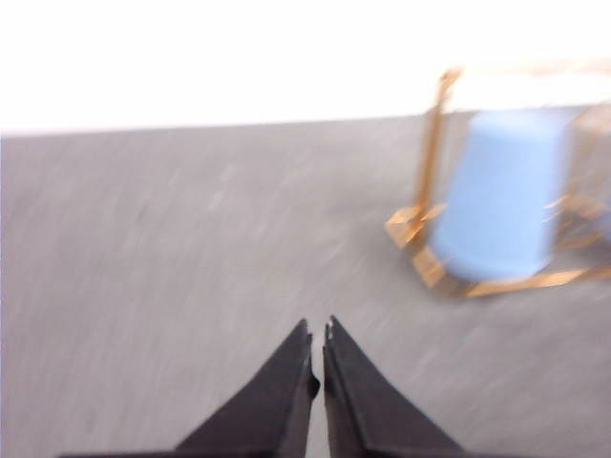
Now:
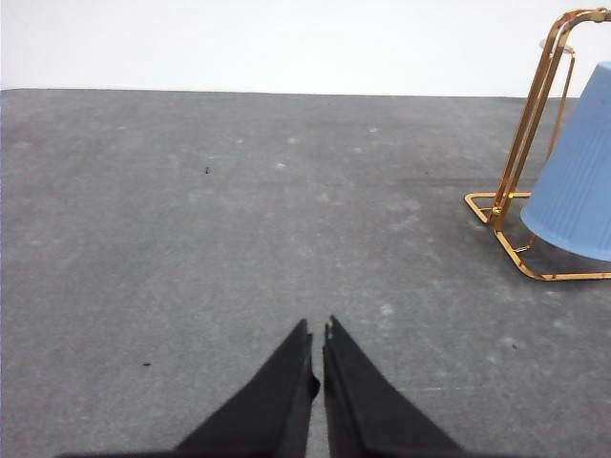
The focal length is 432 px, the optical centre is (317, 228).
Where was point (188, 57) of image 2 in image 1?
[111, 96]
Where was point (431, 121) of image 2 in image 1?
[355, 146]
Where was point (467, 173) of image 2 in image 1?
[389, 195]
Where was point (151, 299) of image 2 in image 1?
[93, 355]
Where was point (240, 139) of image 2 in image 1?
[171, 178]
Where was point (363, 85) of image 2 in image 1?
[289, 114]
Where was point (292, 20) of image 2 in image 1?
[215, 56]
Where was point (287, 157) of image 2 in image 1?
[221, 193]
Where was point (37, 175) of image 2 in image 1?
out of view
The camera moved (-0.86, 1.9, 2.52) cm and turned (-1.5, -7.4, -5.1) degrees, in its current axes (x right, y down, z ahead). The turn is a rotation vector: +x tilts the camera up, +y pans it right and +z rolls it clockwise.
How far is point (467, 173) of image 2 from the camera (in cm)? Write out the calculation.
Same point in image 1: (389, 195)
Lens distortion: small
Corrected for the turn = (389, 195) rotated by (1.5, 7.4, 5.1) degrees = (451, 192)
Disparity in y = 192 − 173 = 19 px
Pixels from centre = 192 − 228 = -36 px
Depth = (focal length × move down − pixels from centre × move ahead) ÷ disparity = (432 × 1.9 − (-36) × 2.52) ÷ 19 = (820.8 − (-90.72)) ÷ 19 = 911.52 ÷ 19 = 48.0 cm
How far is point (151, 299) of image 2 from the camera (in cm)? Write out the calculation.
Same point in image 1: (93, 355)
Lens distortion: small
Corrected for the turn = (93, 355) rotated by (1.5, 7.4, 5.1) degrees = (152, 319)
Disparity in y = 319 − 299 = 20 px
Pixels from centre = 319 − 228 = 91 px
Depth = (focal length × move down − pixels from centre × move ahead) ÷ disparity = (432 × 1.9 − 91 × 2.52) ÷ 20 = (820.8 − 229.32) ÷ 20 = 591.48 ÷ 20 = 29.6 cm
